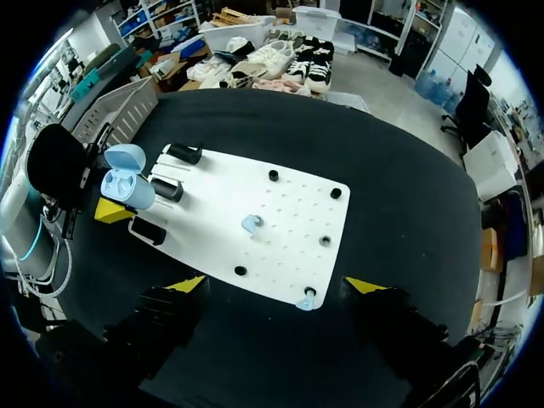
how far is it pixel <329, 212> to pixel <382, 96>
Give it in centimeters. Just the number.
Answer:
198.1
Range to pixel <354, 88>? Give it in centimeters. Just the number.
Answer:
136.3
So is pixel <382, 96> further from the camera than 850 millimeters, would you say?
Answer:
Yes.
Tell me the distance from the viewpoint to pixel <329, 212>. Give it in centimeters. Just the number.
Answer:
21.1
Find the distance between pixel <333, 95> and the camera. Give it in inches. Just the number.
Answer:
49.1
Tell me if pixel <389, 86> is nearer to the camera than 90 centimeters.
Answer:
No.
